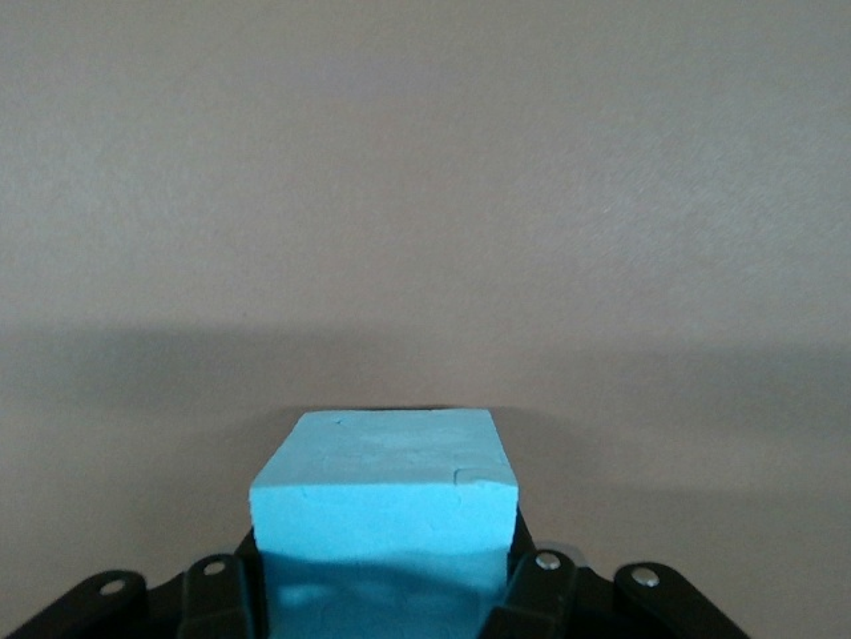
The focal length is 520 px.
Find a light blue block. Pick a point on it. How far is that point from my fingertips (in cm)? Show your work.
Where the fingertips would meet: at (394, 509), depth ≈ 16.4 cm
Light blue block: at (386, 509), depth ≈ 11.5 cm
Forward = object depth − fingertip depth = 11.5 − 16.4 = -4.9 cm
Right of the fingertips ≈ 0.1 cm
Down from the fingertips ≈ -1.8 cm
Total distance = √(forward² + right² + down²) = √((-4.9)² + 0.1² + (-1.8)²) = 5.2 cm
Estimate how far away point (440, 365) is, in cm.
19.2
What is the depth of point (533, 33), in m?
0.182
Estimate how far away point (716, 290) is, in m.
0.187
